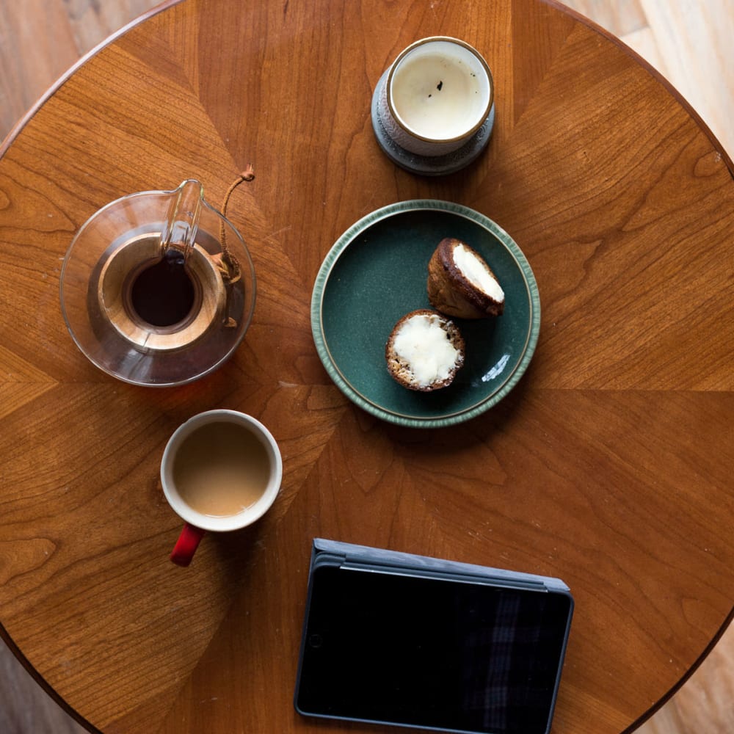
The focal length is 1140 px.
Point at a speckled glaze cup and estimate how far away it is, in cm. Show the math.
Position in the image: (435, 96)
Endpoints: (395, 143), (473, 48)
Apparent size = √((473 − 395)² + (143 − 48)²) = 123 px
Physical size ≈ 9.1 cm
Distance = focal length × physical size ÷ apparent size = 1140 × 9.1 ÷ 123 = 84.3 cm
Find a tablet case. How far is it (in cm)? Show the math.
Position in the image: (423, 567)
Endpoints: (311, 551), (567, 586)
Apparent size = √((567 − 311)² + (586 − 551)²) = 258 px
Physical size ≈ 18.6 cm
Distance = focal length × physical size ÷ apparent size = 1140 × 18.6 ÷ 258 = 82.2 cm
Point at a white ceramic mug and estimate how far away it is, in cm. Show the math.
Position in the image: (219, 475)
Endpoints: (175, 562), (249, 415)
Apparent size = √((249 − 175)² + (562 − 415)²) = 165 px
Physical size ≈ 12.1 cm
Distance = focal length × physical size ÷ apparent size = 1140 × 12.1 ÷ 165 = 83.6 cm
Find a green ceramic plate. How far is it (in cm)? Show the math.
Position in the image: (397, 290)
Endpoints: (324, 259), (525, 369)
Apparent size = √((525 − 324)² + (369 − 259)²) = 229 px
Physical size ≈ 17.3 cm
Distance = focal length × physical size ÷ apparent size = 1140 × 17.3 ÷ 229 = 86.1 cm
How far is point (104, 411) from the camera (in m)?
0.842
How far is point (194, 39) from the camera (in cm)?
84.9
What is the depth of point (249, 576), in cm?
84.6
